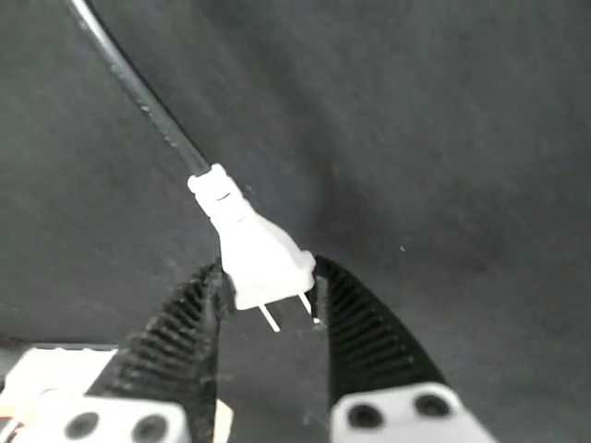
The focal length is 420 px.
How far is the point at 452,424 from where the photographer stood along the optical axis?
0.242ft

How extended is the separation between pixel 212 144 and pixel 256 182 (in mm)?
19

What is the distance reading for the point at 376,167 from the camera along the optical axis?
138 millimetres

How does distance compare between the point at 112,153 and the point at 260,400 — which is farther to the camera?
the point at 260,400

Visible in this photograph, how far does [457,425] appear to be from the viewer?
0.242 ft

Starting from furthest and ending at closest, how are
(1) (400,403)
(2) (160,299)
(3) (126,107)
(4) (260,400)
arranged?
(4) (260,400)
(2) (160,299)
(3) (126,107)
(1) (400,403)

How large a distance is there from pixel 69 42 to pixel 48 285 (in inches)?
4.24

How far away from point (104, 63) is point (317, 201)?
0.080 m

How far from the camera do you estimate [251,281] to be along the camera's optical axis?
119 mm

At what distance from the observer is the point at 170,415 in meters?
0.075

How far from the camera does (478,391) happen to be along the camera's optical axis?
19.2 cm

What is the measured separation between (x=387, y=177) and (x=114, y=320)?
0.137 m

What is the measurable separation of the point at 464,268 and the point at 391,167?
5.0cm

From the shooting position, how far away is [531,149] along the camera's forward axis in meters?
0.130

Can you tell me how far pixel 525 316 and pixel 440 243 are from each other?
5.1cm

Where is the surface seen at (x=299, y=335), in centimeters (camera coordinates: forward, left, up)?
(18.5, -0.4, -5.3)

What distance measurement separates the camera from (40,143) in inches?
5.74

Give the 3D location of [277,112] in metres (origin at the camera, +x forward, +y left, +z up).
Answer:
(0.132, 0.004, 0.033)

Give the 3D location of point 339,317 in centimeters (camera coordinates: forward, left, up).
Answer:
(10.5, -1.2, -2.5)

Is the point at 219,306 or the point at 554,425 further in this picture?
the point at 554,425

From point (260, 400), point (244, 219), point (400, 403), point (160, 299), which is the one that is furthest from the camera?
point (260, 400)

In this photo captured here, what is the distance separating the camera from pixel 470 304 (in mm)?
165

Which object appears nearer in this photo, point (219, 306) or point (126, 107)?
point (219, 306)
